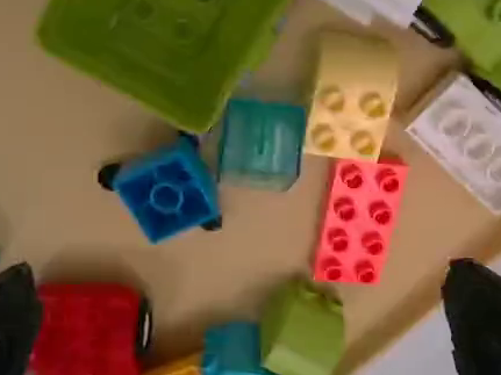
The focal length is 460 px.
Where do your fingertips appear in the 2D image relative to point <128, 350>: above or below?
The fingertips appear above point <128, 350> in the 2D image.

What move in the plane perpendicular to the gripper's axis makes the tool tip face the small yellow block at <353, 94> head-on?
Jog 4.4 centimetres right and 0.3 centimetres up.

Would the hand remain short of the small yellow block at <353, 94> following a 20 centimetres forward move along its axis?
Nope.

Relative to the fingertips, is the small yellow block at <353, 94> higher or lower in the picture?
In the picture, the small yellow block at <353, 94> appears higher than the fingertips.

